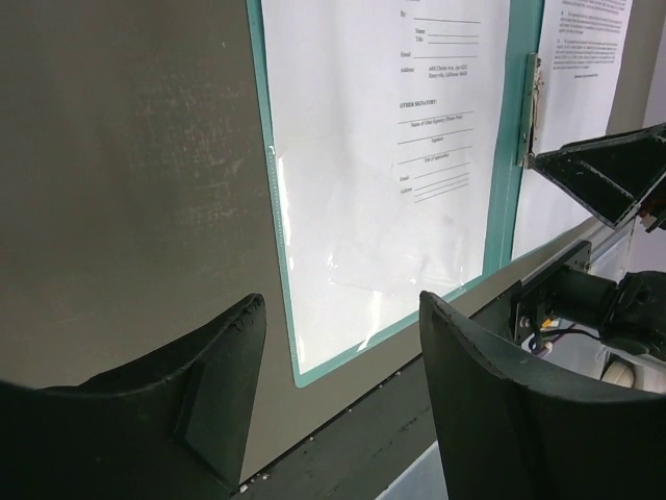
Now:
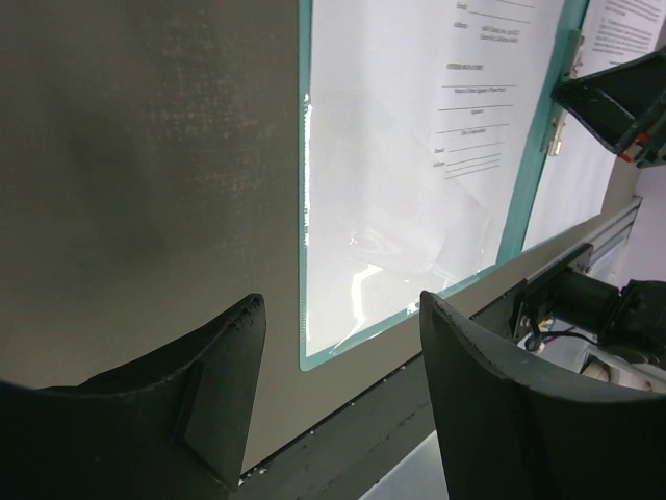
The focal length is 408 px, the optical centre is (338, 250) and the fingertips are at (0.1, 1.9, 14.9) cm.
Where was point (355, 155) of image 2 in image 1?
[323, 191]
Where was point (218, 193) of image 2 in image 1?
[194, 224]
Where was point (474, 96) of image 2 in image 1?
[431, 127]
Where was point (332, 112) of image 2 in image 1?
[297, 158]
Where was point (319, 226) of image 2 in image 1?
[299, 253]
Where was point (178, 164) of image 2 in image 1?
[157, 202]
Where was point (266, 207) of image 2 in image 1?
[244, 236]
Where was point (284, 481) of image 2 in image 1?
[288, 487]
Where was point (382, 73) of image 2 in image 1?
[337, 119]
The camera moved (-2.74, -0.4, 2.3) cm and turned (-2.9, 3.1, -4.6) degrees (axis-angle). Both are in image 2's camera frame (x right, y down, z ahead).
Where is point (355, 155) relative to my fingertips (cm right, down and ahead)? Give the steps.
Same point in image 1: (323, 191)
Lens distortion: small
Without the rotation = (323, 191) rotated by (2.9, -3.1, 4.6) degrees = (306, 168)
Shift in x = 306 - 355 = -49 px
Pixels from centre = 306 - 338 = -32 px
Depth = (focal length * move right - pixels from centre * move ahead) / shift = (408 * (-2.74) - (-32) * 2.3) / (-49) = (-1117.92 - (-73.6)) / (-49) = -1044.32 / (-49) = 21.3 cm
Right of the camera = (x - centre x) * depth / focal length = (355 - 338) * 21.3 / 408 = 0.9 cm
Down from the camera = (y - centre y) * depth / focal length = (155 - 250) * 21.3 / 408 = -5.0 cm
From the fingertips = (right, down, depth) - fingertips = (0.9, -5.0, 21.3) - (0.1, 1.9, 14.9) = (0.8, -6.9, 6.4) cm
Is that point where the fingertips would close? no
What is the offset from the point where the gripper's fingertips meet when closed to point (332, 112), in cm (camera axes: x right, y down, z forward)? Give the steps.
Same point in image 1: (297, 158)
Lens distortion: small
Without the rotation = (297, 158) rotated by (2.9, -3.1, 4.6) degrees = (282, 131)
Shift in x = 282 - 332 = -50 px
Pixels from centre = 282 - 338 = -56 px
Depth = (focal length * move right - pixels from centre * move ahead) / shift = (408 * (-2.74) - (-56) * 2.3) / (-50) = (-1117.92 - (-128.8)) / (-50) = -989.12 / (-50) = 19.8 cm
Right of the camera = (x - centre x) * depth / focal length = (332 - 338) * 19.8 / 408 = -0.3 cm
Down from the camera = (y - centre y) * depth / focal length = (112 - 250) * 19.8 / 408 = -6.7 cm
From the fingertips = (right, down, depth) - fingertips = (-0.3, -6.7, 19.8) - (0.1, 1.9, 14.9) = (-0.4, -8.6, 4.9) cm
Is that point where the fingertips would close? no
